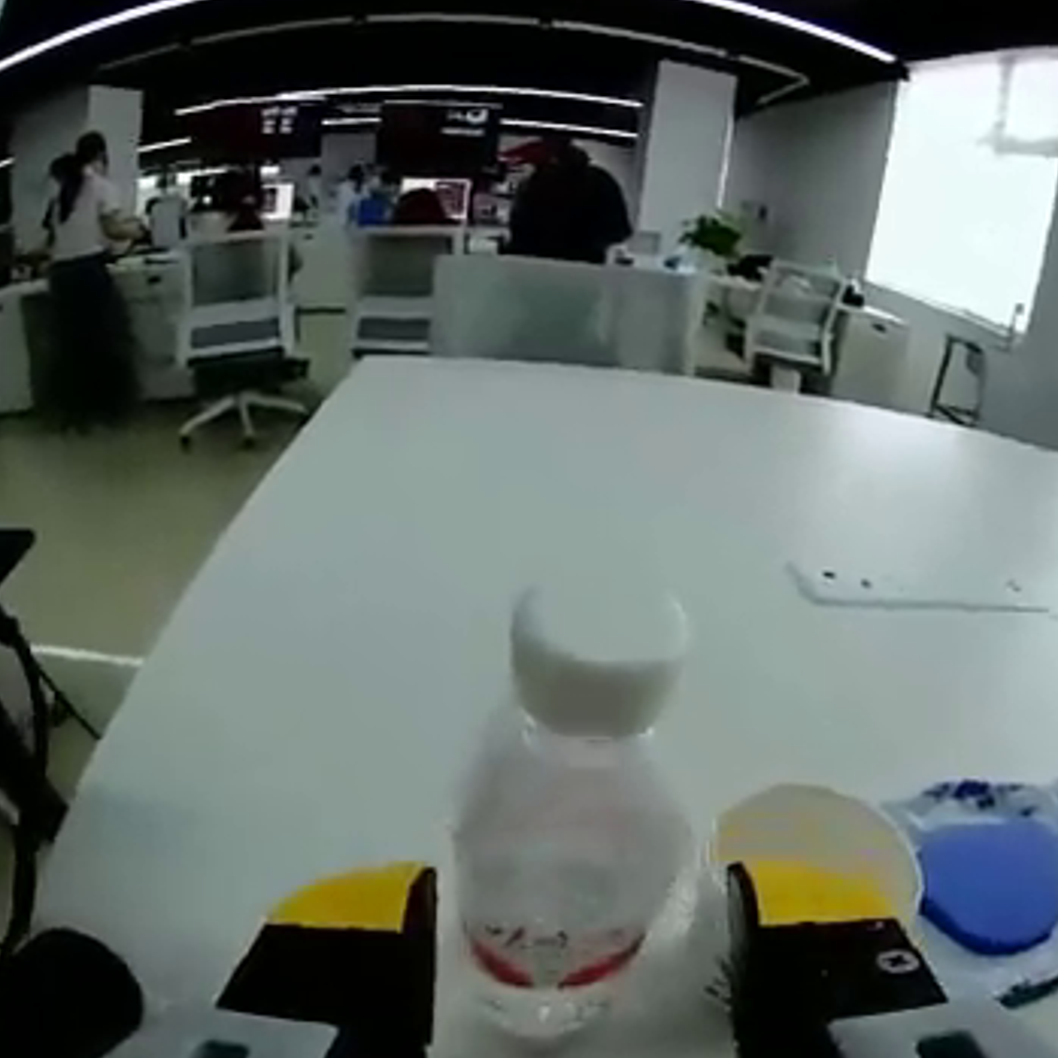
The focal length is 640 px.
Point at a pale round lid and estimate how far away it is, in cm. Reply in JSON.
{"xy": [595, 641], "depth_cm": 10.5}
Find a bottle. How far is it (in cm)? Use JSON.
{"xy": [574, 838], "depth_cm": 12.1}
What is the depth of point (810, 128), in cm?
438.2
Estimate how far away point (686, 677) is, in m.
0.365
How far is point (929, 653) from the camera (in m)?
0.415
